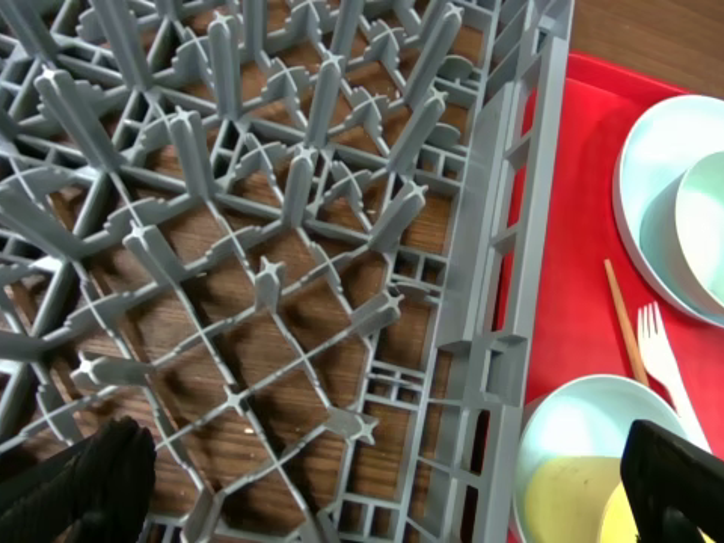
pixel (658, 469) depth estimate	8.0 centimeters
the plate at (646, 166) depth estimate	35.6 centimeters
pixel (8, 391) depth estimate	23.9 centimeters
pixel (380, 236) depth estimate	26.9 centimeters
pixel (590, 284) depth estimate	33.3 centimeters
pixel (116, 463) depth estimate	8.6 centimeters
